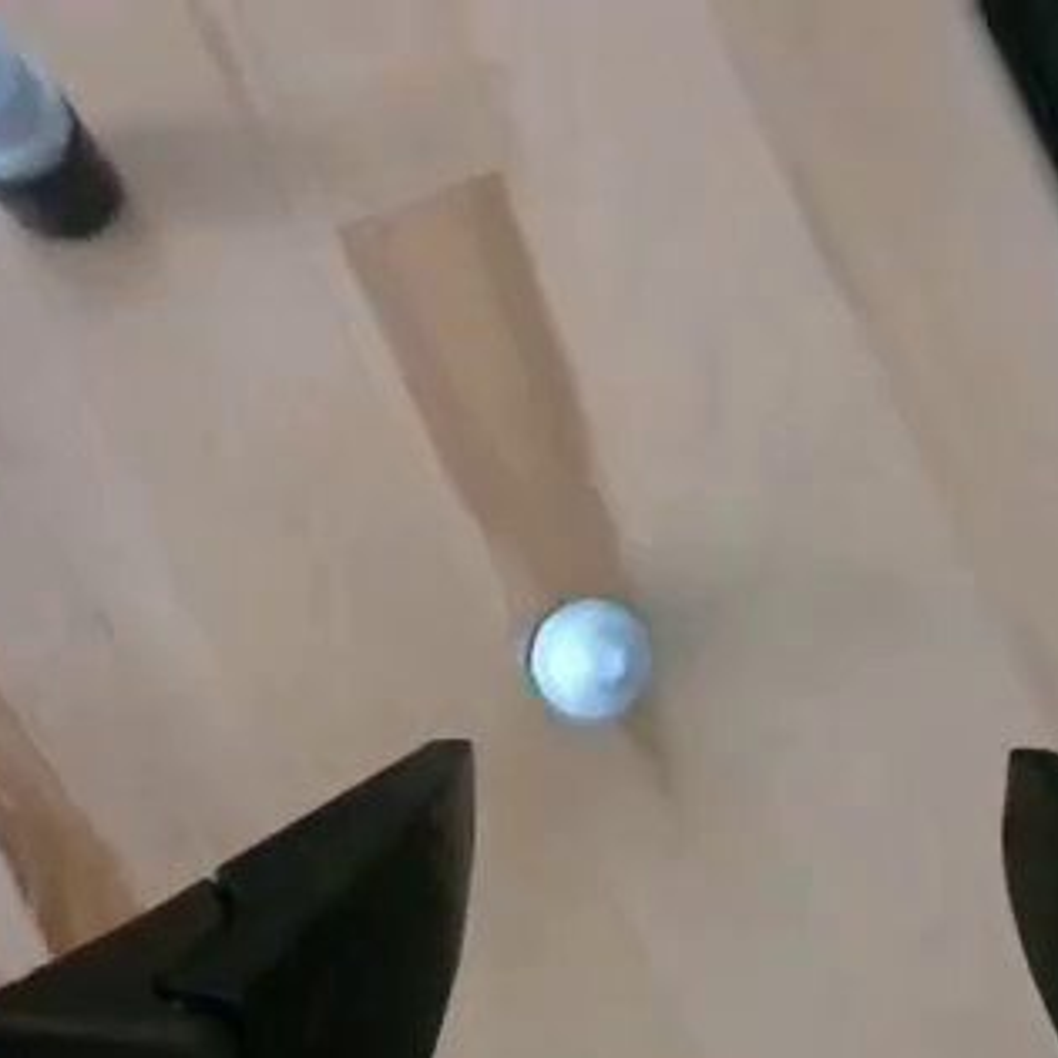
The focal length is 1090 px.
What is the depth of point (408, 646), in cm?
19.0
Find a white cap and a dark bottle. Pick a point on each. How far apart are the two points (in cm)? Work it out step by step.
White cap: at (589, 659), depth ≈ 15.9 cm
Dark bottle: at (8, 132), depth ≈ 14.9 cm
Offset in the image plane ≈ 10.8 cm
Depth offset = 15.9 − 14.9 = 1.0 cm
Straight-line distance = √(offset in the image plane² + depth offset²) = √(10.8² + 1.0²) = 10.8 cm
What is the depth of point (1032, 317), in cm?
21.2
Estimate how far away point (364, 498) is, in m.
0.190
